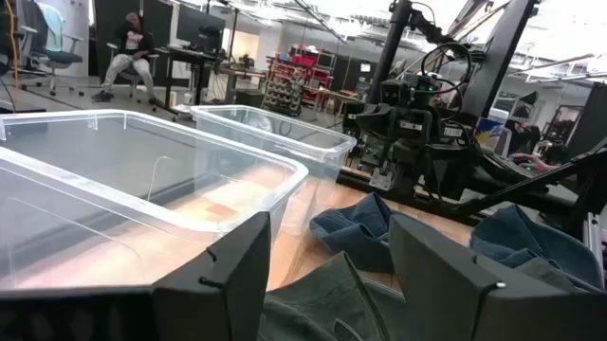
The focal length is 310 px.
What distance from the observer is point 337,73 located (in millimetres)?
4333

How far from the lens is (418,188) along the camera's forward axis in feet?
2.130

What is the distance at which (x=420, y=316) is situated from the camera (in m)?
0.084

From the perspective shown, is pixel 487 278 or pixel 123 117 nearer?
pixel 487 278

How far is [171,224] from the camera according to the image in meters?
0.179

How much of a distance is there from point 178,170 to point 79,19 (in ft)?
14.397

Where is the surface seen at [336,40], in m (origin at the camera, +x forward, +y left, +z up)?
(4.415, -0.432, 1.923)

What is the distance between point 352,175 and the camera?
0.647 m

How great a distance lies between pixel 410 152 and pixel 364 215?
0.684 feet

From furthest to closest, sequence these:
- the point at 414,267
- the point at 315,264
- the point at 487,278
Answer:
the point at 315,264 → the point at 414,267 → the point at 487,278

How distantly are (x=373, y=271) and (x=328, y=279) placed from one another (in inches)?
3.13

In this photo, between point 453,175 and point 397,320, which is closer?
point 397,320

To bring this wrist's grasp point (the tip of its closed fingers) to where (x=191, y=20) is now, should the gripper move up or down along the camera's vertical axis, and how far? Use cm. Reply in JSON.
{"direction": "up", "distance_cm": 161.4}

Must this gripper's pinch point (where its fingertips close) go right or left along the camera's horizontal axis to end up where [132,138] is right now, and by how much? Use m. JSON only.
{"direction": "left", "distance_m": 0.221}

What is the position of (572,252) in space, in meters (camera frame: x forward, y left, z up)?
(0.401, -0.351, -0.104)

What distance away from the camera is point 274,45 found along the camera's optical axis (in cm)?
444.0

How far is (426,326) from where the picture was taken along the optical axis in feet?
0.266

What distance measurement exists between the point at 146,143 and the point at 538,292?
409mm

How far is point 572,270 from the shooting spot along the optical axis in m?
0.393

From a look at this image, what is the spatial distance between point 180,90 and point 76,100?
104.4 cm

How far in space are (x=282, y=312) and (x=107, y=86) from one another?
3.935 meters

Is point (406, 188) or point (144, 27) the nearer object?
point (406, 188)

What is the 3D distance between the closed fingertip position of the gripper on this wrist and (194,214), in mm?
324

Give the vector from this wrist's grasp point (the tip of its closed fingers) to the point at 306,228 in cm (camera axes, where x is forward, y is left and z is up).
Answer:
(30.4, 0.9, -5.5)

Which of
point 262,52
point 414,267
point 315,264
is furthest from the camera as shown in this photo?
point 262,52

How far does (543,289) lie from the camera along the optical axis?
0.060 metres

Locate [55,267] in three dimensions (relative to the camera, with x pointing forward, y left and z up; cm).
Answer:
(26.8, 22.1, -8.3)
